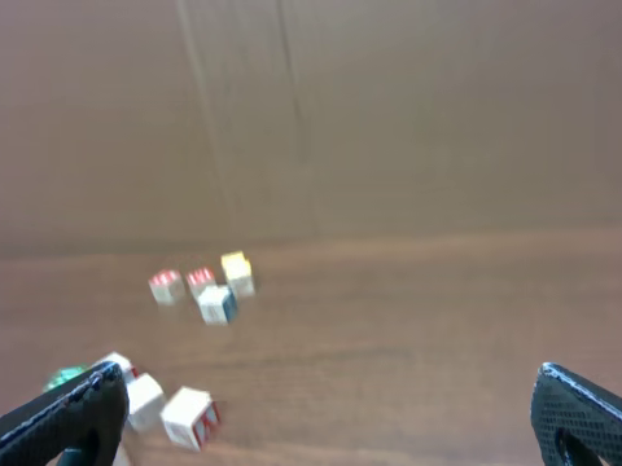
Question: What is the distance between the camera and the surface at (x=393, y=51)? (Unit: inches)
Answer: About 21 in.

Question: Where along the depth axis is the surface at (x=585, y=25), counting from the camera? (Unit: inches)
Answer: Depth: 18 in.

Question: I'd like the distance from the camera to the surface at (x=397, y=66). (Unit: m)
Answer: The camera is 0.54 m from the surface at (x=397, y=66).

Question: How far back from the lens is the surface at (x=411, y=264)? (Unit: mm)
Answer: Roughly 549 mm.

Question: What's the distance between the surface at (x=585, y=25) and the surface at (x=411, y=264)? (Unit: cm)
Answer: Looks like 35 cm.

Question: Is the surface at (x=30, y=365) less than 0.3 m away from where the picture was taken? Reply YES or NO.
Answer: NO.

